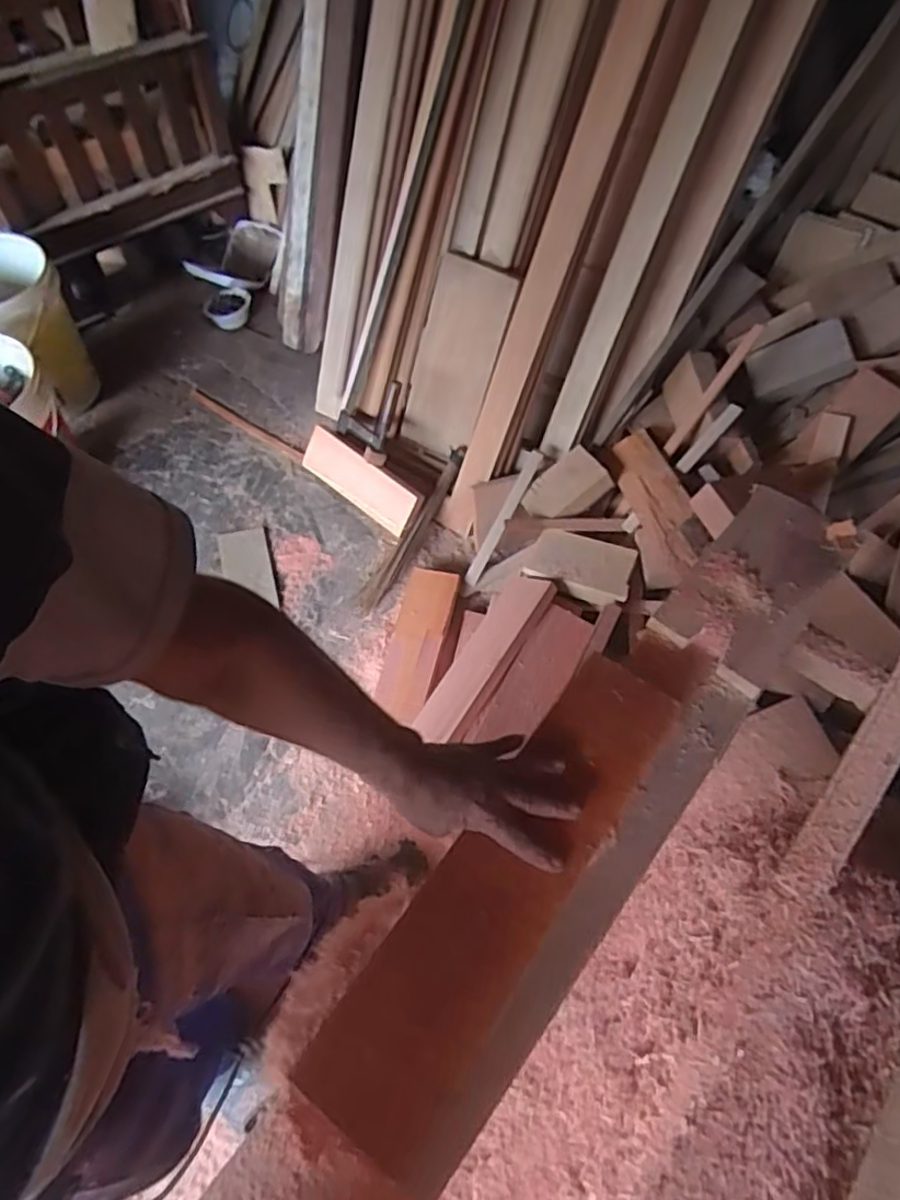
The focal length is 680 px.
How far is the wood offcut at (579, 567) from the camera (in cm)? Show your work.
Opposite edges: (527, 555), (630, 582)
True size ≈ 23.1 cm
Size in pixels = √((630 − 527)² + (582 − 555)²) = 106 px
Distance = focal length × true size / size in pixels = 680 × 23.1 / 106 = 148.2 cm
